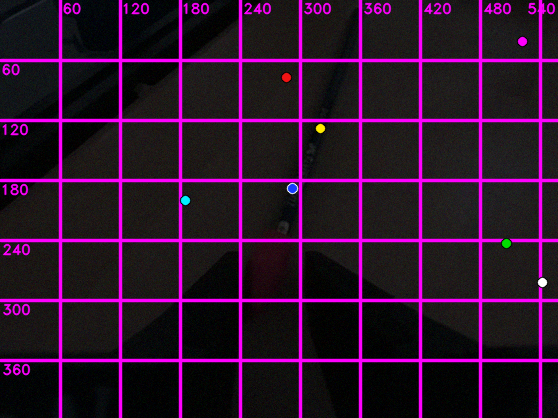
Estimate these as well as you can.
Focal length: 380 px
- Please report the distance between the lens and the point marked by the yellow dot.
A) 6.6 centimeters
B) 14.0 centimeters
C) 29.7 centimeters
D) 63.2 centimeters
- B
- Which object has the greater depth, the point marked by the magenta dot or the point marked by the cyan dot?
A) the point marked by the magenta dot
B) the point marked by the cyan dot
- A
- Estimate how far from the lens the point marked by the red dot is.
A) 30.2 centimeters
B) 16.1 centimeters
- B
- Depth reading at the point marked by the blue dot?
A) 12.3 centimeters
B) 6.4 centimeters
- A
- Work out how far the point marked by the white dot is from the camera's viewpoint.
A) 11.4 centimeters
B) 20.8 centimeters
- A
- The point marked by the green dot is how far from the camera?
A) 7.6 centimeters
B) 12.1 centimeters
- B
